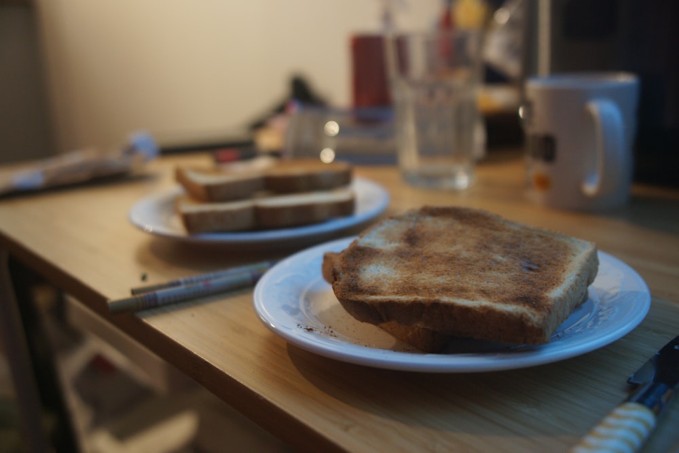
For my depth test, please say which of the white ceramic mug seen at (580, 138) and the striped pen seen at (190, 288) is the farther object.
The white ceramic mug

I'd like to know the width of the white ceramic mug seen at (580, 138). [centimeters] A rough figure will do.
8cm

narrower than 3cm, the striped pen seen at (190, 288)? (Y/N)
Y

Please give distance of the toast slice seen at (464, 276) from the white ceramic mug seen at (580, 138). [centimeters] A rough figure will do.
26cm

